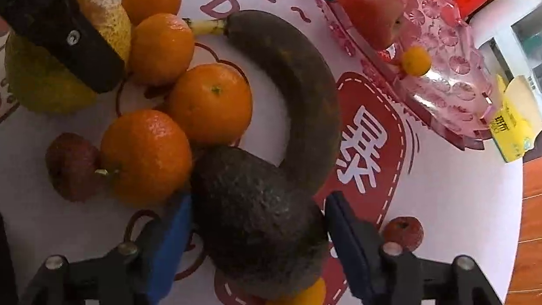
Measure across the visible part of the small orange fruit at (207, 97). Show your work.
Actual size: about 4.2 cm
Endpoints: (186, 72), (239, 137)
Size in pixels = sqrt((239 - 186)^2 + (137 - 72)^2) = 84 px
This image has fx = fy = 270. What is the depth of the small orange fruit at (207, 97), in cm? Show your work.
Distance = focal length * actual size / size in pixels = 270 * 4.2 / 84 = 13.5 cm
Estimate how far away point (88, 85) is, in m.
0.095
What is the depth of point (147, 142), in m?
0.104
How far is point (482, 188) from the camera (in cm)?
27.2
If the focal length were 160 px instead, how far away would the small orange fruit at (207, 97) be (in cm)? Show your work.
Distance = focal length * actual size / size in pixels = 160 * 4.2 / 84 = 8.0 cm
